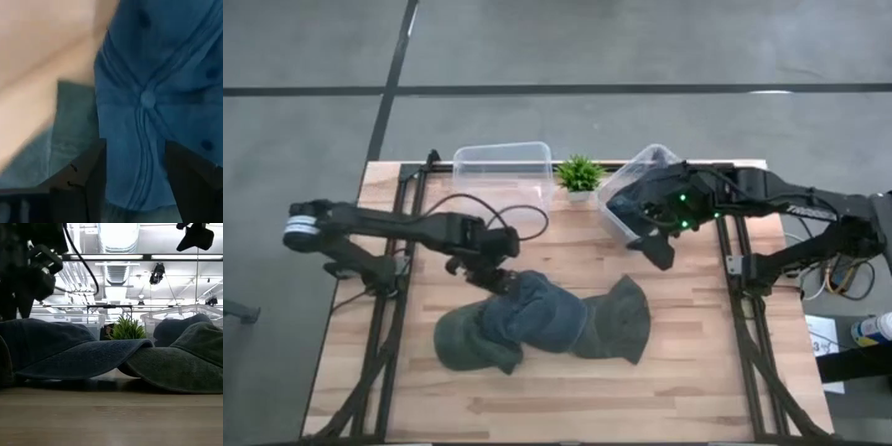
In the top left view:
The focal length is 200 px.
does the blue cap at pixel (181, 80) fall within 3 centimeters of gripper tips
No
